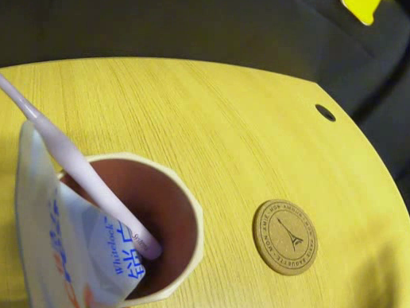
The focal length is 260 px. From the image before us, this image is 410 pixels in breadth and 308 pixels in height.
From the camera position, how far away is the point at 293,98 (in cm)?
49.9

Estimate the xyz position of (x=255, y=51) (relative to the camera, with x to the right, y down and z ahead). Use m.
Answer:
(0.117, -0.223, 0.457)

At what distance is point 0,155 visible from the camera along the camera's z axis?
188 mm

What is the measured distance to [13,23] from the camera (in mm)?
213

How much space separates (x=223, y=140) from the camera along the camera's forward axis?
0.32m

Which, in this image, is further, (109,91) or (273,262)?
(109,91)

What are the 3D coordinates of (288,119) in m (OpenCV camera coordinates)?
(0.150, -0.070, 0.426)

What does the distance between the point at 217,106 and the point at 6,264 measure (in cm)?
33.3

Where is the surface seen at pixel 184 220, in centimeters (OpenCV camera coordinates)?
(-0.9, 3.6, 12.0)

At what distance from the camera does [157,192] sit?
13.1 centimetres

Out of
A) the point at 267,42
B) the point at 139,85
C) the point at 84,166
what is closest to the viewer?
the point at 84,166

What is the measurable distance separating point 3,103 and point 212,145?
261 mm

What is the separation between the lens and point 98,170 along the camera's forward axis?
12.1cm

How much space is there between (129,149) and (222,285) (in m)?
0.17

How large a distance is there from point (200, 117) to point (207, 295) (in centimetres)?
23.5

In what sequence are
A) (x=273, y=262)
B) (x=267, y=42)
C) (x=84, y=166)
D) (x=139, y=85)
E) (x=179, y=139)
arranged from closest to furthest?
(x=84, y=166) < (x=273, y=262) < (x=179, y=139) < (x=139, y=85) < (x=267, y=42)

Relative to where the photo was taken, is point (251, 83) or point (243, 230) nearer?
point (243, 230)

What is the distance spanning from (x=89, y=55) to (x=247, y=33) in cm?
27.1

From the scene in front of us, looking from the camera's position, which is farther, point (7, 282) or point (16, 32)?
point (16, 32)

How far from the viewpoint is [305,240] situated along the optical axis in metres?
0.27

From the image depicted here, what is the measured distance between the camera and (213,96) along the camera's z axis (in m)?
0.38

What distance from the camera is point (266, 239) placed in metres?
0.24

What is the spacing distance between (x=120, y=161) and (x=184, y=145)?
0.541 feet
